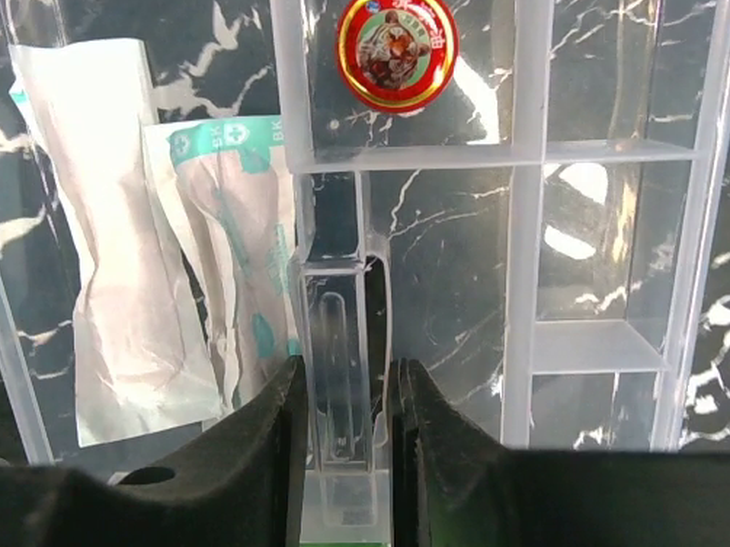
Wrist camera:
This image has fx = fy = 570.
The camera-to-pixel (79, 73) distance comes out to 13 centimeters.
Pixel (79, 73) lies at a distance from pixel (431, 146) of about 10 centimeters.
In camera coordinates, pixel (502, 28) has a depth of 17 centimeters.
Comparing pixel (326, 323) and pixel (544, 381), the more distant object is pixel (544, 381).
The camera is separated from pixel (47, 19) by 18 centimeters.
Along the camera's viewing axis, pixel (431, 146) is 18 centimeters out.
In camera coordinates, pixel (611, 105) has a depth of 17 centimeters.
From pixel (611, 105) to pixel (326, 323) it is 11 centimeters.
